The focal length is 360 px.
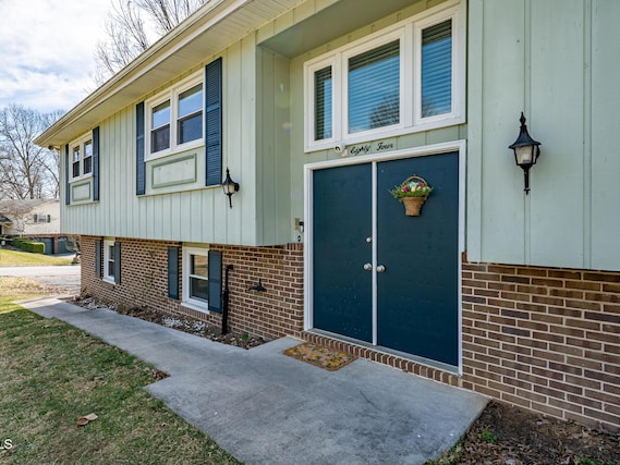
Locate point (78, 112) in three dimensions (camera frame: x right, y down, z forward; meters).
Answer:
(-5.31, -2.75, 8.08)

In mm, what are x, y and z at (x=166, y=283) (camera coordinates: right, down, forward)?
(-2949, 1051, 7239)

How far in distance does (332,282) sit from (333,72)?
8.66ft

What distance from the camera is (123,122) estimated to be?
7461 mm

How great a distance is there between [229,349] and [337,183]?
254 centimetres

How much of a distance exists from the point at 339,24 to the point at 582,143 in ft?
9.36

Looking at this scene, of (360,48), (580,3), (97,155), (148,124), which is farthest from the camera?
(97,155)

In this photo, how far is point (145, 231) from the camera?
666 centimetres

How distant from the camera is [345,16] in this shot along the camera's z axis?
3924 millimetres

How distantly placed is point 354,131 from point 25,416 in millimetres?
4309

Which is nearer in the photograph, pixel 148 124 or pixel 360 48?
pixel 360 48

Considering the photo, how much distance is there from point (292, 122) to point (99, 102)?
489 centimetres

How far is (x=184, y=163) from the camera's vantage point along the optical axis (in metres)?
5.69

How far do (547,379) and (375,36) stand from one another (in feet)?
12.4

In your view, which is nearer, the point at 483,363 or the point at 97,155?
the point at 483,363

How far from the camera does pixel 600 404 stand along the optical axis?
270cm

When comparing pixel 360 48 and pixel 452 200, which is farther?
pixel 360 48

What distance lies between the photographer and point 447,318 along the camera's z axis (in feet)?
11.7

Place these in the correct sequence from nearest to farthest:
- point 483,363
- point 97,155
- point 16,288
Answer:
point 483,363, point 97,155, point 16,288

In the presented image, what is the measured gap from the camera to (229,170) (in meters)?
4.89

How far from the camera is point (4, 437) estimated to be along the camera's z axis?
2.78 metres

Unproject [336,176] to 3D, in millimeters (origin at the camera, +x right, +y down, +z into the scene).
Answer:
(327, -696, 4467)

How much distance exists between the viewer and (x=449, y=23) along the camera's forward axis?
352cm
